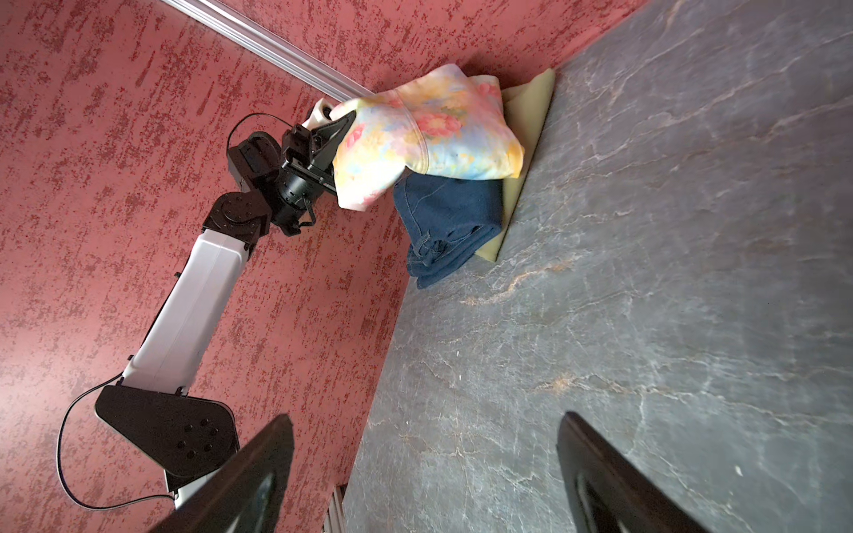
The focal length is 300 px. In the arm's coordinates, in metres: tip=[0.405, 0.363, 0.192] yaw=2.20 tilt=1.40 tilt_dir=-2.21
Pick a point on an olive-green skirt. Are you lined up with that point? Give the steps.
Olive-green skirt: at (531, 107)
Where the gripper would land if lowered vertically: (717, 486)
Error right in the picture ≈ 0.027 m (as if seen from straight overhead; perspective puts the point's pixel left of the landing spot)
Error up in the picture ≈ 0.360 m
Picture right, in the arm's axes = (cos(yaw), sin(yaw)) = (cos(2.20), sin(2.20)) = (-0.589, 0.808)
Picture up, in the arm's axes = (-sin(yaw), cos(yaw)) = (-0.808, -0.589)
Move = error right × picture right + error up × picture up = 0.027 × (-0.589, 0.808) + 0.360 × (-0.808, -0.589) = (-0.307, -0.190) m
Goal = tip + move = (0.405, 0.363) + (-0.307, -0.190) = (0.098, 0.173) m
Distance to move = √((-0.307)² + (-0.190)²) = 0.361 m
Lined up (within 0.02 m)? 0.361 ≥ 0.02, so no
